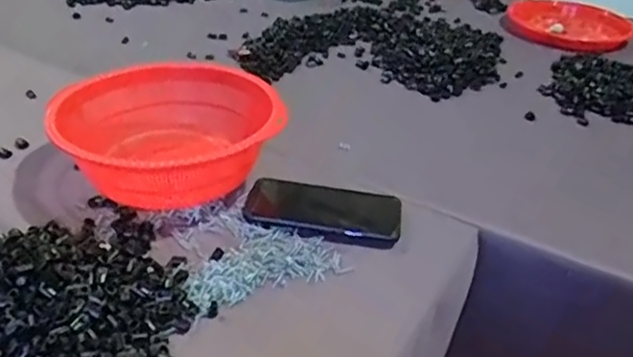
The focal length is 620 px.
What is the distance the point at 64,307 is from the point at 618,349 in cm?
54.1

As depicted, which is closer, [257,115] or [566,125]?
[257,115]

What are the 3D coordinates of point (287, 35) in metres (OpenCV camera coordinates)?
(-0.051, -0.252, 1.092)

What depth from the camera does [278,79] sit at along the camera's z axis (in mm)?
1007

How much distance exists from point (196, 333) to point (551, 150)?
0.594m

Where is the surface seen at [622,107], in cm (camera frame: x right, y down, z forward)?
(46.9, -10.9, 95.1)

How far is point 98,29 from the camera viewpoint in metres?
1.110

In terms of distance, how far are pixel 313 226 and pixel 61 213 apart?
259 mm

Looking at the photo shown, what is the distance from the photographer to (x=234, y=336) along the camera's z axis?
1.757 feet

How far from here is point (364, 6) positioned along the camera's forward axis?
127.1 cm

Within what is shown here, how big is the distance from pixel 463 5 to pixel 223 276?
1014 mm

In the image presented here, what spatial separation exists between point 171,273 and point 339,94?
53.2 cm

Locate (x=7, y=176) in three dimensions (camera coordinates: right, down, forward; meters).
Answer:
(-0.342, -0.003, 0.687)

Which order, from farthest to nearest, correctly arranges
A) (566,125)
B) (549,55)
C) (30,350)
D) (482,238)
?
(549,55)
(566,125)
(482,238)
(30,350)

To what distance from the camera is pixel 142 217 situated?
2.050 feet

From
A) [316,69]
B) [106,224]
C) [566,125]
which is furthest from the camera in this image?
[316,69]

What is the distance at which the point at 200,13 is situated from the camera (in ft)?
3.899

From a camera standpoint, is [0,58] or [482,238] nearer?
[482,238]

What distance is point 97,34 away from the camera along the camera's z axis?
109.8 cm

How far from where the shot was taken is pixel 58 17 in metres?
1.130

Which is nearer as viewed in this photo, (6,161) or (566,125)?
(6,161)

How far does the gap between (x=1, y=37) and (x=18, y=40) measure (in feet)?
0.093

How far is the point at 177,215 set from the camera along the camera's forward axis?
2.120ft
